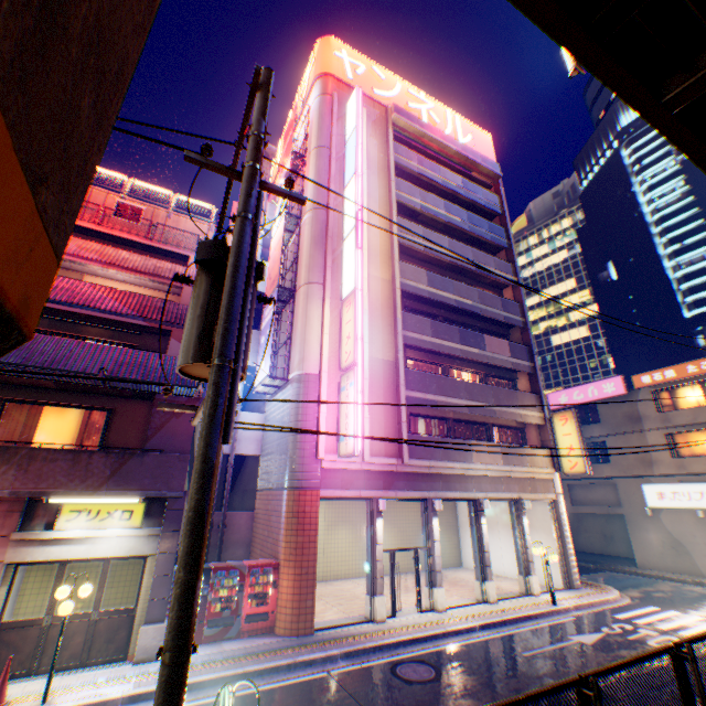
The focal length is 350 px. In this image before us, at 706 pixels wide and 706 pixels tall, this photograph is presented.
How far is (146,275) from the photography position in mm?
16297

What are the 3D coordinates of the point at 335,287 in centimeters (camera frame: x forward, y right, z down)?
(1700, -82, -316)

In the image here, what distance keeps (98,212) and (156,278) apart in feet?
19.0

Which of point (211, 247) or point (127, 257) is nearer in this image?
point (211, 247)

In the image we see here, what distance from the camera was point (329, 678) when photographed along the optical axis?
929 cm

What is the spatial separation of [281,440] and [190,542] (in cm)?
1247

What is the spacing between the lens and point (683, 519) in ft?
72.8

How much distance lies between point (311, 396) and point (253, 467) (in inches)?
269

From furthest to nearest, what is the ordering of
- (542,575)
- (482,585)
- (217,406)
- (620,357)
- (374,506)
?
(620,357)
(542,575)
(482,585)
(374,506)
(217,406)

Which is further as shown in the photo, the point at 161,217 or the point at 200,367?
the point at 161,217

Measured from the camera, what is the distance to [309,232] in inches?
701

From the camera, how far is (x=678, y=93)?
4.76 metres

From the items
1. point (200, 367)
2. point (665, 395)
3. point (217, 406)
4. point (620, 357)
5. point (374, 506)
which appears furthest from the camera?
point (620, 357)

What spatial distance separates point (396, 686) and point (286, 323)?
14150 millimetres

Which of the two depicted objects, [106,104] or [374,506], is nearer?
[106,104]

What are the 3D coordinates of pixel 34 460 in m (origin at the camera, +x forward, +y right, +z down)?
(9.27, -8.35, 2.82)

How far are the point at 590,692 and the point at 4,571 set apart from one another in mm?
12820

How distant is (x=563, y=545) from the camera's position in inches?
732

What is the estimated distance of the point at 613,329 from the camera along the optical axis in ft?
177

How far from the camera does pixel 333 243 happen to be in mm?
17875

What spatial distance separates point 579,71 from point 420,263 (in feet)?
59.1

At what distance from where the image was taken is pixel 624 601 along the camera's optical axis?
16.4m

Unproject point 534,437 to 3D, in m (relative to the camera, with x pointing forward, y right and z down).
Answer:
(21.30, 10.95, 5.09)
